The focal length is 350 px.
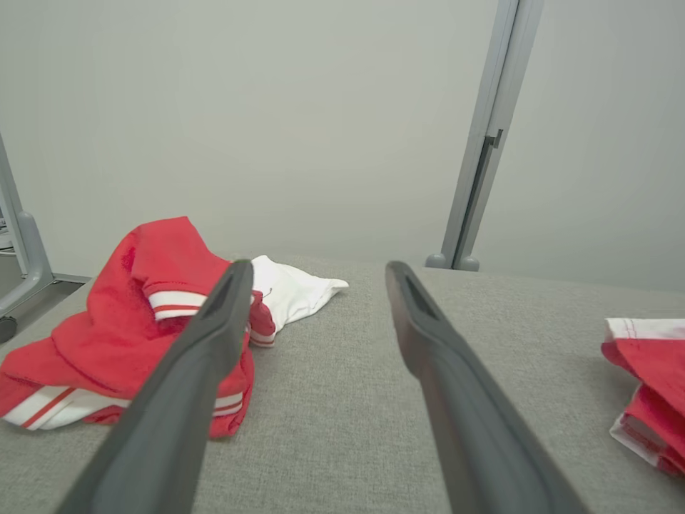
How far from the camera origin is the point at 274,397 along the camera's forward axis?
0.246 meters

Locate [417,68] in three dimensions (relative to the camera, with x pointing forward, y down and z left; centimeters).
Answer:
(59.5, -32.5, -12.9)

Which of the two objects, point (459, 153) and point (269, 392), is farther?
point (459, 153)

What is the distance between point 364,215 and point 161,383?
2.205 feet

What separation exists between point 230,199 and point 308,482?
62.3 cm

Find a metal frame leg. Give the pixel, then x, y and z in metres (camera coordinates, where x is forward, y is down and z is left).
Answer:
(10,181), at (0.743, -0.173, 0.764)

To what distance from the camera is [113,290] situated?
9.38 inches

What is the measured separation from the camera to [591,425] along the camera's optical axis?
0.798 ft

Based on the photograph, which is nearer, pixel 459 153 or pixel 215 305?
pixel 215 305

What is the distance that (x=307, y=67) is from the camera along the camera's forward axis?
603 millimetres

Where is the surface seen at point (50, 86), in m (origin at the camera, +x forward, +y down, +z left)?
(0.637, -0.338, 0.578)

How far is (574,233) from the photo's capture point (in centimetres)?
71.2

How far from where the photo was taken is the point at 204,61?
1.989 ft

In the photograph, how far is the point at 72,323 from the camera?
226 mm

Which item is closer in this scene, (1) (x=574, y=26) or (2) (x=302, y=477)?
(2) (x=302, y=477)

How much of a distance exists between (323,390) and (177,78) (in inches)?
25.02

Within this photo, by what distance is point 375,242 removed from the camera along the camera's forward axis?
2.466 feet

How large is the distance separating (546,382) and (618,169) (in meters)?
0.575
